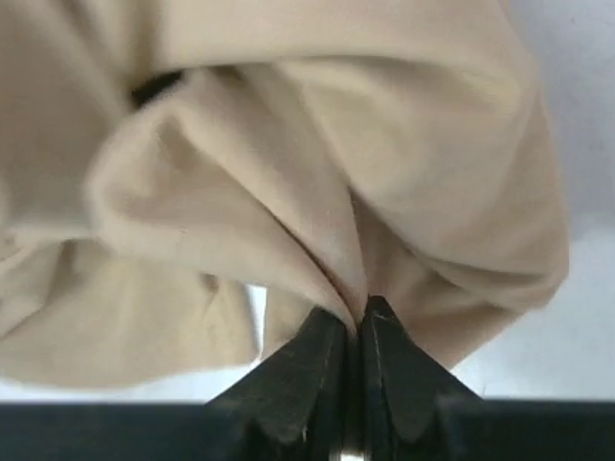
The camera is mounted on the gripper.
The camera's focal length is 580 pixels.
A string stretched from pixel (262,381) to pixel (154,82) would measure 5.6 in.
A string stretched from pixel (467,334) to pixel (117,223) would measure 4.6 in.
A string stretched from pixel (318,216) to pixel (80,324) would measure 5.9 in.
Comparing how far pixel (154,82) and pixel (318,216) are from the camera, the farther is pixel (154,82).
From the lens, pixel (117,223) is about 7.6 in away.
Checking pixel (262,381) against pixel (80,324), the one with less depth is pixel (262,381).
